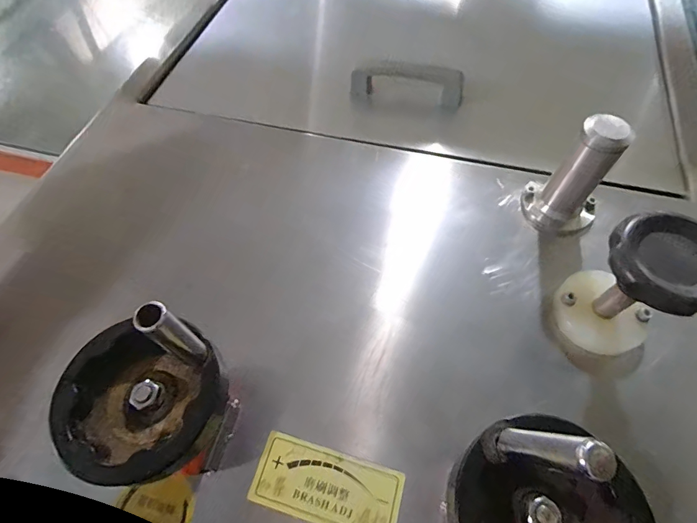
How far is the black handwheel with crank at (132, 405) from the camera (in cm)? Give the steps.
Opposite edges: (49, 405), (237, 405)
True size ~ 10.3 cm
Size in pixels = 237 - 49 = 188 px
Focal length ~ 390 px
Distance = focal length * true size / size in pixels = 390 * 10.3 / 188 = 21.4 cm
